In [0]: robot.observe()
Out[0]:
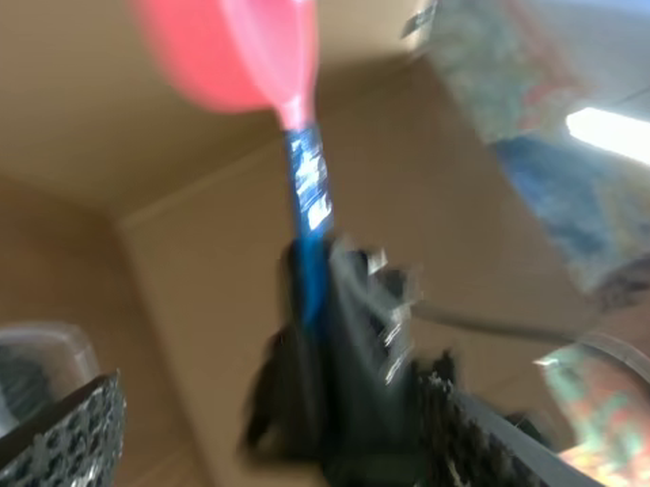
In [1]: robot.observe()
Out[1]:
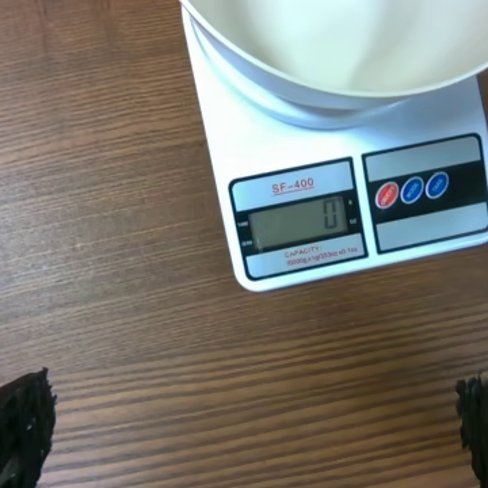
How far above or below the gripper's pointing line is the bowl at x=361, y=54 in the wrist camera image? Up 2.4 inches.
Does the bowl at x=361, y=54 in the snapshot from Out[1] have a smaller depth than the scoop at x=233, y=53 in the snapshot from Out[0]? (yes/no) No.
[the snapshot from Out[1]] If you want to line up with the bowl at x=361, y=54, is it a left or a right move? Right.
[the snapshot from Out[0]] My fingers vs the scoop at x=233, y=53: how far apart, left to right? Left 0.5 inches.
